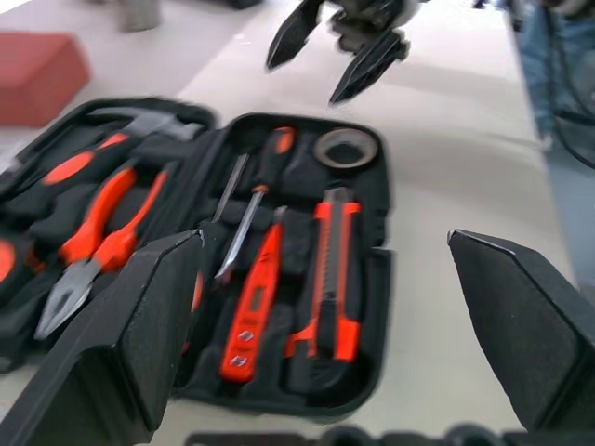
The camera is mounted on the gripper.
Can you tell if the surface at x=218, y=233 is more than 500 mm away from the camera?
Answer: no
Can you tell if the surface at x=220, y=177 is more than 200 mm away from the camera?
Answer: yes
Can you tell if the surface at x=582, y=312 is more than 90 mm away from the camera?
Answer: no
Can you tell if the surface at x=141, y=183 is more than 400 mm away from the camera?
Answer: no
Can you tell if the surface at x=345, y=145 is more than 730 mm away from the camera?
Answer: no
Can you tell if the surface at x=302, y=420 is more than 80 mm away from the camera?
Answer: yes
